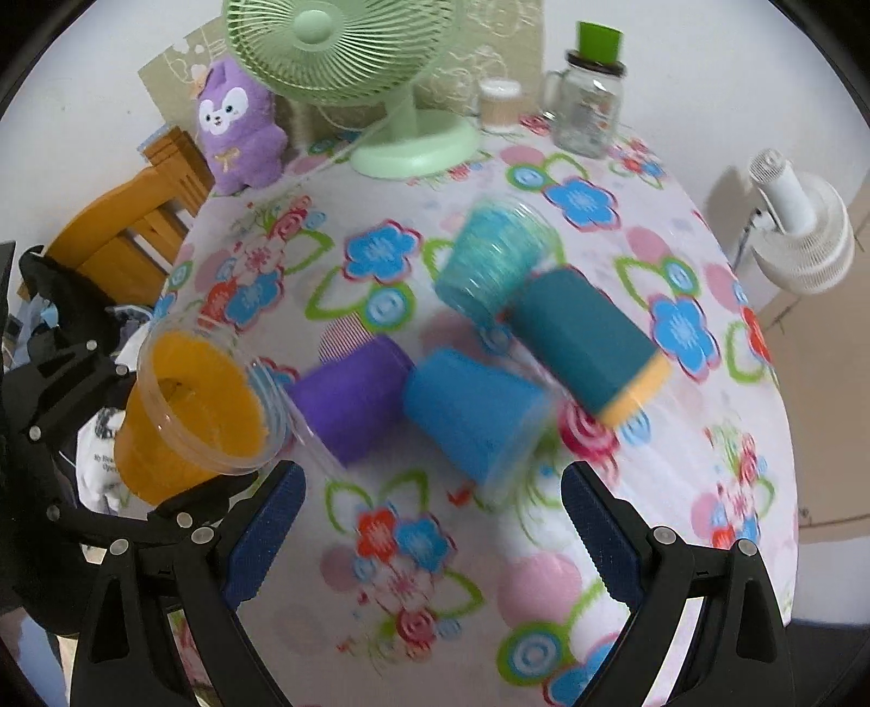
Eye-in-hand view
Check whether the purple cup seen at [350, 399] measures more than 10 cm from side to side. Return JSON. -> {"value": false}
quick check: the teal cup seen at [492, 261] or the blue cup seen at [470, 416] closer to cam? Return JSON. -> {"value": "blue cup"}
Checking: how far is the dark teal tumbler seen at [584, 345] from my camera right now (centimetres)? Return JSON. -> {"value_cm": 18.8}
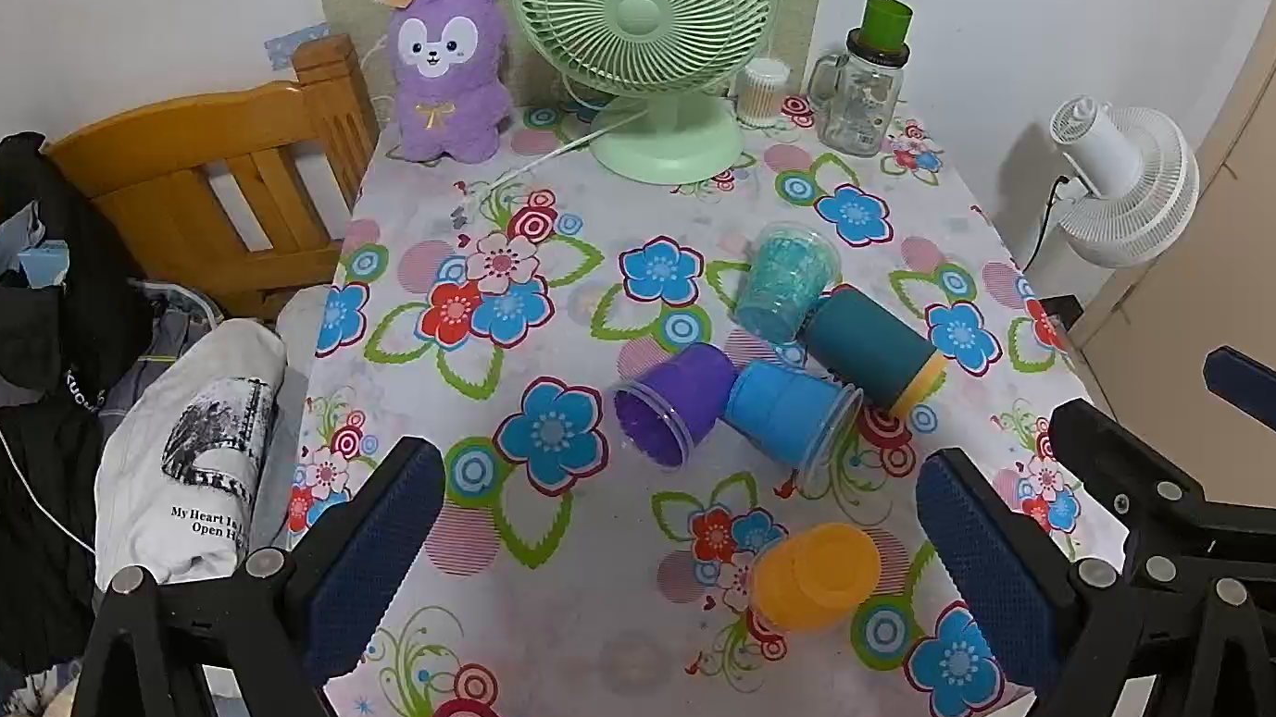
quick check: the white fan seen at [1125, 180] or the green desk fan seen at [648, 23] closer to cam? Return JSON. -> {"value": "green desk fan"}
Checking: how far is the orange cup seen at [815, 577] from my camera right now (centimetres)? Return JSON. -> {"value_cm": 27.8}
